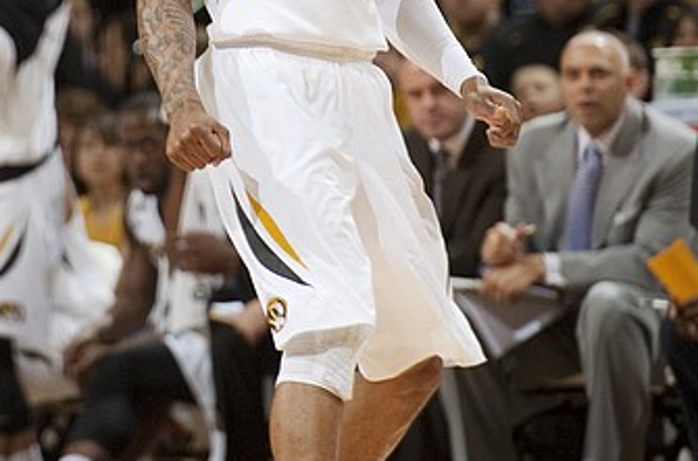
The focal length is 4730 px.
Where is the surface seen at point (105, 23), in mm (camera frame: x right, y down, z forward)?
(-1451, -1228, 28140)

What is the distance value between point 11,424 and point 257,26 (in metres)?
7.64

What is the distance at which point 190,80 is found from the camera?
912cm

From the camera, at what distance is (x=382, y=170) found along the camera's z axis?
9512 mm

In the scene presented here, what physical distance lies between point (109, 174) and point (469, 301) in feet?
13.5

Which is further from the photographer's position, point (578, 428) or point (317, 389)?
point (578, 428)

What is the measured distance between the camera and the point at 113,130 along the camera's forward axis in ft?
62.9

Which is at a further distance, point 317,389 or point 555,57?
point 555,57

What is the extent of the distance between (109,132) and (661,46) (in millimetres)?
2265

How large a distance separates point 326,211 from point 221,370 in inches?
295

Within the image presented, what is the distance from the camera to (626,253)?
15542 millimetres

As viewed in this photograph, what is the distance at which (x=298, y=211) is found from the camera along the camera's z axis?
29.8ft

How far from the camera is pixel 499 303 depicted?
15612 mm

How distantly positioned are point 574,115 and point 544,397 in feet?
3.19

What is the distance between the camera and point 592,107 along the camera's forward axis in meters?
15.8

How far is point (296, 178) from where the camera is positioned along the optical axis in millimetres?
9141

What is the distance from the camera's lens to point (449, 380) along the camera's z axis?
15.7 metres

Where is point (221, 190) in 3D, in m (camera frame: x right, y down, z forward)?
(-0.25, -0.08, 9.49)

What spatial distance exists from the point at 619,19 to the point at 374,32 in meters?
10.4

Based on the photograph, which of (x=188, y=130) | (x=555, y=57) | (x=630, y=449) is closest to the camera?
(x=188, y=130)

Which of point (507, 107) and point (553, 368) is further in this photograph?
point (553, 368)

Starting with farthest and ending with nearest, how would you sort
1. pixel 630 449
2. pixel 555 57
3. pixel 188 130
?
1. pixel 555 57
2. pixel 630 449
3. pixel 188 130

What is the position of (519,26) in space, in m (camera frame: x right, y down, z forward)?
(0.69, -0.83, 19.14)
